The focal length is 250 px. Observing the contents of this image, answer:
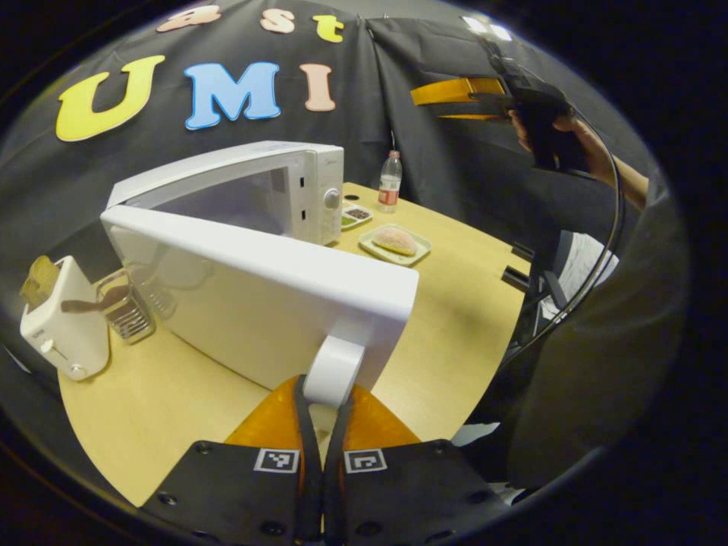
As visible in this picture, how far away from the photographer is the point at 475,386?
33.0cm

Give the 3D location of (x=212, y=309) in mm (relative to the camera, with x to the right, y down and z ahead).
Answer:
(-118, 33, 163)

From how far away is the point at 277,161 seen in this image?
36.0 cm

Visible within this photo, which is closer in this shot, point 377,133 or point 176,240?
point 176,240

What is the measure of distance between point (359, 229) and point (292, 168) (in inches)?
12.37

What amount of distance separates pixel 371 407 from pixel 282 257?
0.325ft

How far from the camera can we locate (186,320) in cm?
21.2

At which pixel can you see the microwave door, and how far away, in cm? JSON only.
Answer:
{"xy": [262, 292], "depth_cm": 12.3}

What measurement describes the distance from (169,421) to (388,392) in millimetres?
333

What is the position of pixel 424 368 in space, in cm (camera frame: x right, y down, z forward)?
(10.2, 17.0, 35.3)

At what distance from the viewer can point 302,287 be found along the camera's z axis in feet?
0.365

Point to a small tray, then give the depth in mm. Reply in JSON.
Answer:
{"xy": [414, 254], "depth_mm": 582}

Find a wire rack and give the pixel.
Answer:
(130, 311)

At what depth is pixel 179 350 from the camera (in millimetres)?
301

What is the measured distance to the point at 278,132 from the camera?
2.346 feet

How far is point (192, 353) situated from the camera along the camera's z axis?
30.5cm

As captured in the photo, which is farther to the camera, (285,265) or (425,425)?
(425,425)

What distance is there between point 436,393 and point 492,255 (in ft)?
1.701

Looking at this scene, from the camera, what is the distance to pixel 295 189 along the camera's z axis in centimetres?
43.5

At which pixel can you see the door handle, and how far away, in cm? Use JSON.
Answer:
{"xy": [334, 369], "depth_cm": 11.2}

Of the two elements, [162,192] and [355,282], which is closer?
[355,282]
